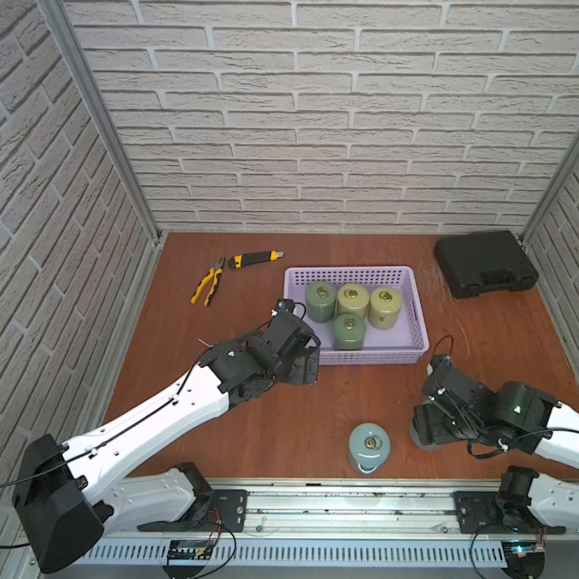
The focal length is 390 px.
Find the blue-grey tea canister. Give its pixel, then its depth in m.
(370, 444), 0.747 m
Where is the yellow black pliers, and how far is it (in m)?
(215, 273), 1.109 m
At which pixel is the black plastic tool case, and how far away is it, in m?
(471, 264), 1.081 m
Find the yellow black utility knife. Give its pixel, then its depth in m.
(238, 261), 1.141 m
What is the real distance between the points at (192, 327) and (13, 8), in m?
0.728
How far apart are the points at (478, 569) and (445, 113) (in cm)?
96.3
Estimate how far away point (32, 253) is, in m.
0.736
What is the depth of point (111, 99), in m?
0.931
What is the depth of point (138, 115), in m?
0.965
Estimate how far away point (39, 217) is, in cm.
75.0
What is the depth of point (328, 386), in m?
0.921
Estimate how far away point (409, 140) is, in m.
1.023
